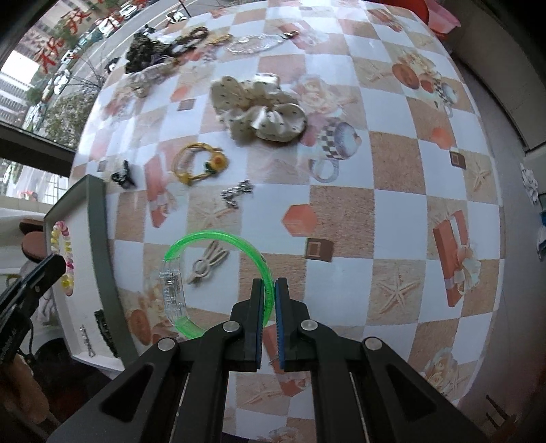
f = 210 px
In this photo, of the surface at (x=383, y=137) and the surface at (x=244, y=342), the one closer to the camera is the surface at (x=244, y=342).
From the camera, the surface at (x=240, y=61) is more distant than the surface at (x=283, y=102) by 0.043 m.
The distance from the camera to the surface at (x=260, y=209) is 0.201 m.
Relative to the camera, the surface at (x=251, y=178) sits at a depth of 0.205 m.
